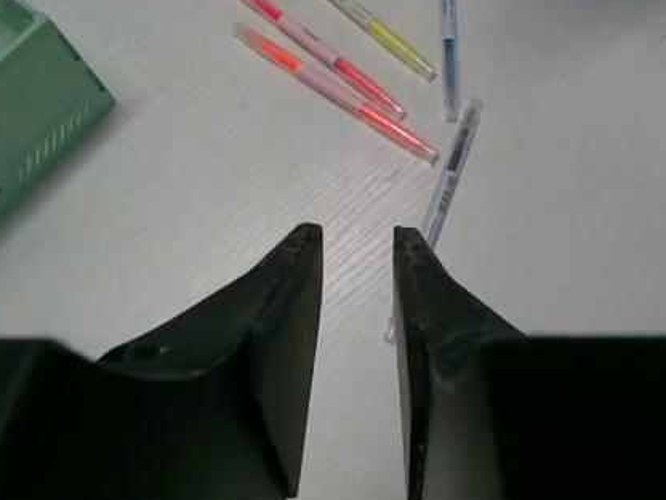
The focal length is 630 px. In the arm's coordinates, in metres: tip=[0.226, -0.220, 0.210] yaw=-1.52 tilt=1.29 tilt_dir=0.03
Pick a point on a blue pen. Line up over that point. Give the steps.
Blue pen: pixel (449, 10)
Going straight down, the gripper lands at: (354, 348)
Error right in the image ≈ 0.058 m
Error up in the image ≈ 0.211 m
Image right, in the arm's axes = (cos(yaw), sin(yaw)) = (cos(-1.52), sin(-1.52)) = (0.051, -0.999)
Image up, in the arm's axes = (-sin(yaw), cos(yaw)) = (0.999, 0.051)
Move = error right × image right + error up × image up = 0.058 × (0.051, -0.999) + 0.211 × (0.999, 0.051) = (0.214, -0.047) m
Goal = tip + move = (0.226, -0.220) + (0.214, -0.047) = (0.440, -0.267) m
Length of the move = √(0.214² + (-0.047)²) = 0.219 m
Already lined up (within 0.02 m)? 0.219 ≥ 0.02, so no
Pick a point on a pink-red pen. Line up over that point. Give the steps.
Pink-red pen: pixel (256, 2)
Going straight down, the gripper lands at: (354, 348)
Error right in the image ≈ -0.067 m
Error up in the image ≈ 0.218 m
Image right, in the arm's axes = (cos(yaw), sin(yaw)) = (cos(-1.52), sin(-1.52)) = (0.051, -0.999)
Image up, in the arm's axes = (-sin(yaw), cos(yaw)) = (0.999, 0.051)
Move = error right × image right + error up × image up = -0.067 × (0.051, -0.999) + 0.218 × (0.999, 0.051) = (0.214, 0.078) m
Goal = tip + move = (0.226, -0.220) + (0.214, 0.078) = (0.440, -0.142) m
Length of the move = √(0.214² + 0.078²) = 0.228 m
Already lined up (within 0.02 m)? 0.228 ≥ 0.02, so no
